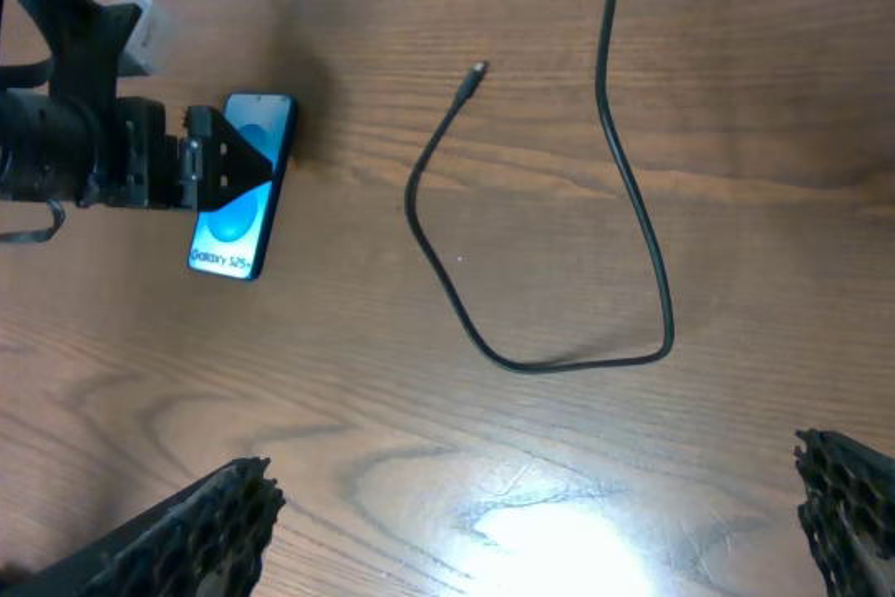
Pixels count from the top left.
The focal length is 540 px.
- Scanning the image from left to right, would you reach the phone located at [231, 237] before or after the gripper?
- Before
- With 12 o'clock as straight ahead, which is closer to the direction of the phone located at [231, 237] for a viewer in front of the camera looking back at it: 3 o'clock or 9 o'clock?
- 3 o'clock
